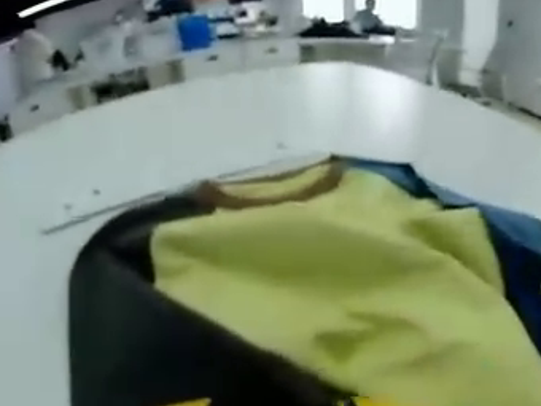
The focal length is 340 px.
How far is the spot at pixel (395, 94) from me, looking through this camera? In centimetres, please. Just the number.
58.0
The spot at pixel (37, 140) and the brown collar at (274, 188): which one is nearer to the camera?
brown collar at (274, 188)
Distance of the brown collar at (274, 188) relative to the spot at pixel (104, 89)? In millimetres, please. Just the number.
4246
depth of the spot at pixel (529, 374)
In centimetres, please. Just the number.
8.5
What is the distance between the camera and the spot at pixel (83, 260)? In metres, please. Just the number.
0.192
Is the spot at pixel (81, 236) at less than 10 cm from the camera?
no
